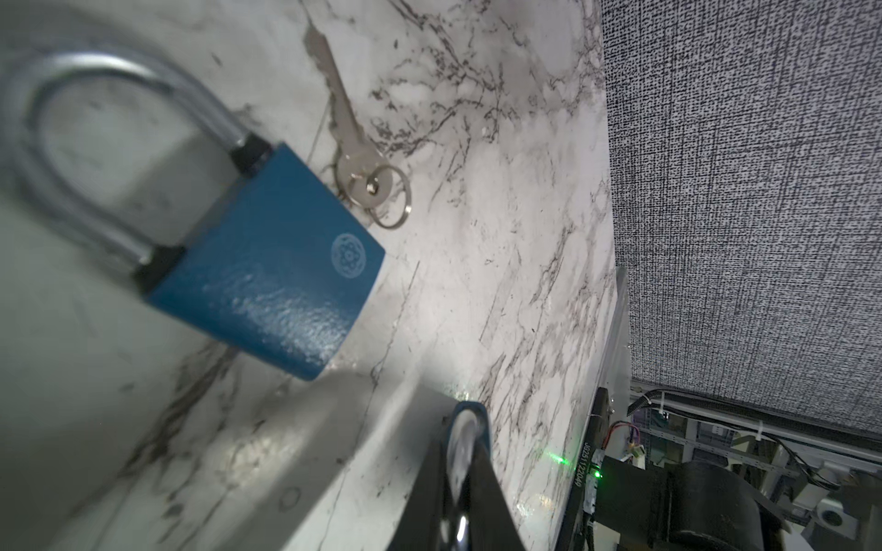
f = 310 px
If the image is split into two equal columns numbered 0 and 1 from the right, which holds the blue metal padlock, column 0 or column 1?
Column 1
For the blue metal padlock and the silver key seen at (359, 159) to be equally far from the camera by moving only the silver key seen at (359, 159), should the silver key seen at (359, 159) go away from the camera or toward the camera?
Toward the camera
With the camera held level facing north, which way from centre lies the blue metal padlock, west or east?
West
